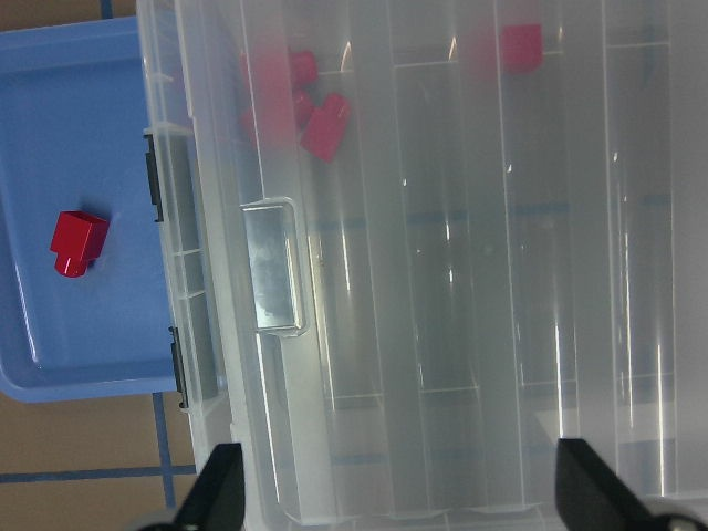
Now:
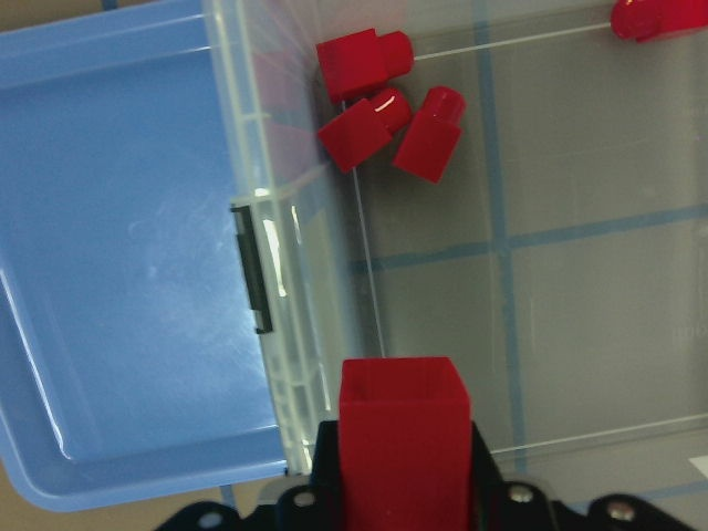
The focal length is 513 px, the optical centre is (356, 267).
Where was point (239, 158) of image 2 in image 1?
[148, 103]
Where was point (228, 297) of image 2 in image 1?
hidden
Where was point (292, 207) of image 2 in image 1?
[187, 143]
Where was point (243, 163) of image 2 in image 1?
[150, 105]
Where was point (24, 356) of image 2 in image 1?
[13, 275]
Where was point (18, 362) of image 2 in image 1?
[7, 278]
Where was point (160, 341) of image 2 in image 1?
[118, 273]
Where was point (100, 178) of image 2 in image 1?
[86, 143]
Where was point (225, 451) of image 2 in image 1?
[157, 368]
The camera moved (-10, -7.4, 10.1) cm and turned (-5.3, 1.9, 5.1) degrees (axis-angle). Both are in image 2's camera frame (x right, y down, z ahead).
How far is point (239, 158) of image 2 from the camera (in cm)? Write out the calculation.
In image 1: (148, 103)
Lens distortion: small
With the camera's turn undone = (148, 103) rotated by (5.3, -1.9, -5.1) degrees = (104, 67)
Parallax in x = 104 − 239 = -135 px
Pixels from centre = 104 − 356 = -252 px
Depth = (focal length × move right − pixels from centre × move ahead) ÷ parallax = (513 × (-10) − (-252) × 10.1) ÷ (-135) = (-5130 − (-2545.2)) ÷ (-135) = -2584.8 ÷ (-135) = 19.1 cm
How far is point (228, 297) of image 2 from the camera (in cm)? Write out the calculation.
In image 1: hidden, so can't triangulate
Depth ≈ 37.9 cm
